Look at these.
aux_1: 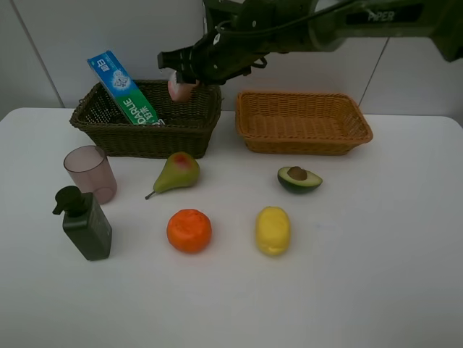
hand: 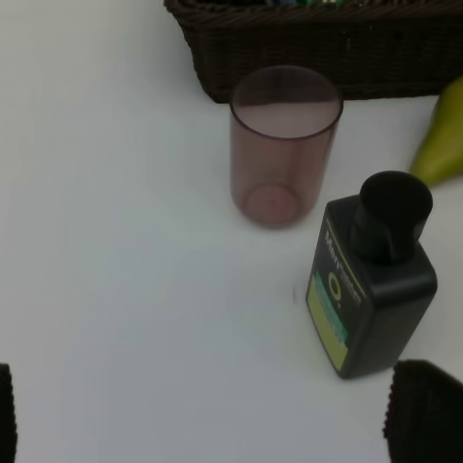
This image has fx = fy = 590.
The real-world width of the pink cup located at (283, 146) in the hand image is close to 2.4 in.
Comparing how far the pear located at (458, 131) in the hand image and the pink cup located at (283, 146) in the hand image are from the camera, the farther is the pear.
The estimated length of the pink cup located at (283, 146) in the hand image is 4.1 in.
